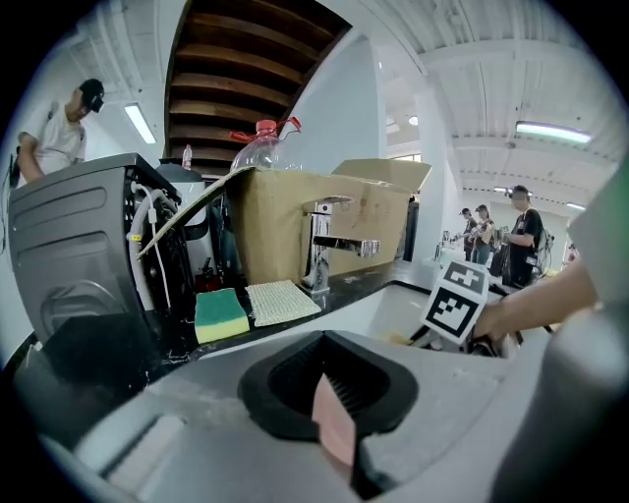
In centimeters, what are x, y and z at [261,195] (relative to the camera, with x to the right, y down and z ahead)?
(-9.9, -10.4, 24.1)

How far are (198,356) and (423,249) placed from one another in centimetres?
163.6

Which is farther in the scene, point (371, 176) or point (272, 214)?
point (371, 176)

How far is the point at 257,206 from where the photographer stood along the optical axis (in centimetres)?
25.3

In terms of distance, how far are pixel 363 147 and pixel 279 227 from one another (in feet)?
2.845

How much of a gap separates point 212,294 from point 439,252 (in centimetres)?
131.6

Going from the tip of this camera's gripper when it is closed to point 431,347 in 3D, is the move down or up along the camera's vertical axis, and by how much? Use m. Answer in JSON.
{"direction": "down", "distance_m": 0.087}

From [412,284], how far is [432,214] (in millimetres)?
1248

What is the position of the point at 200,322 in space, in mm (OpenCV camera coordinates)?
(-129, 75, 129)

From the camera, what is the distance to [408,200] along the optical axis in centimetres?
48.0

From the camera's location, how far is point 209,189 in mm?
175

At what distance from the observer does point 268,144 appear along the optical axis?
1.156 feet

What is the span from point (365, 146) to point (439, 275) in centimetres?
93.1

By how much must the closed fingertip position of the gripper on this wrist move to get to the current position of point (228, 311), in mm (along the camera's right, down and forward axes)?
(-118, 16, 48)

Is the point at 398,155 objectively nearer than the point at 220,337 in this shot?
No

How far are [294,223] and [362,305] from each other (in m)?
0.218

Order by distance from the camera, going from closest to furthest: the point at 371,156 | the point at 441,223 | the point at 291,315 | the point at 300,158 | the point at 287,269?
the point at 291,315 < the point at 287,269 < the point at 371,156 < the point at 441,223 < the point at 300,158

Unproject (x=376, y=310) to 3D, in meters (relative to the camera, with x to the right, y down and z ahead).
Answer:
(0.143, 0.137, 0.337)

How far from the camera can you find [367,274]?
15.84 inches

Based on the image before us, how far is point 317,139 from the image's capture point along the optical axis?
105.7cm

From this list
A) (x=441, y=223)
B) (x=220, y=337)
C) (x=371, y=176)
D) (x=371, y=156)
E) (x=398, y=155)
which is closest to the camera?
(x=220, y=337)

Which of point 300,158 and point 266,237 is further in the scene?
point 300,158

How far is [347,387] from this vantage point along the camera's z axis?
2.98 inches

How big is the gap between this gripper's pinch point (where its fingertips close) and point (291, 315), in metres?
0.092

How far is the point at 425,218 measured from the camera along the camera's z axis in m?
1.216

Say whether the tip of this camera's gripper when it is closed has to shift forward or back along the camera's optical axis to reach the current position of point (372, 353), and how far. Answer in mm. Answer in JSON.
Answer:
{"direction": "back", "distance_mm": 44}

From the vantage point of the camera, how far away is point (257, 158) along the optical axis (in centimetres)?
33.5
